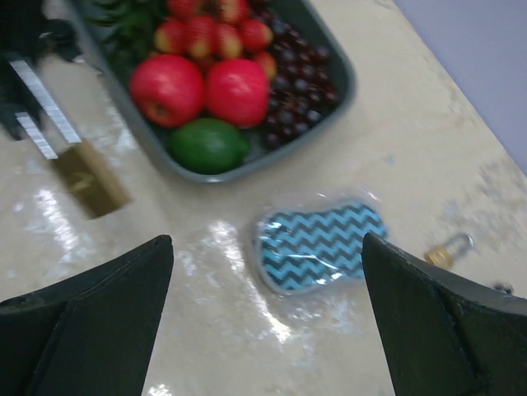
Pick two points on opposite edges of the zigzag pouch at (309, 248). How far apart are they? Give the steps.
Real span ≈ 14.6 cm
Edges: (255, 258), (386, 235)
Apparent span = √((386 − 255)² + (258 − 235)²) = 133 px
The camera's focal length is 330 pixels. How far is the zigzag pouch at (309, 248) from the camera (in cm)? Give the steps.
Depth = focal length × real span / apparent span = 330 × 14.6 / 133 = 36.2 cm
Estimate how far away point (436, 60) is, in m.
0.498
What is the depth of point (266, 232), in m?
0.335
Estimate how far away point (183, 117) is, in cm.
34.9
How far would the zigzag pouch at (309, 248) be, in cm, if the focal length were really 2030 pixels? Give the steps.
Depth = focal length × real span / apparent span = 2030 × 14.6 / 133 = 222.8 cm
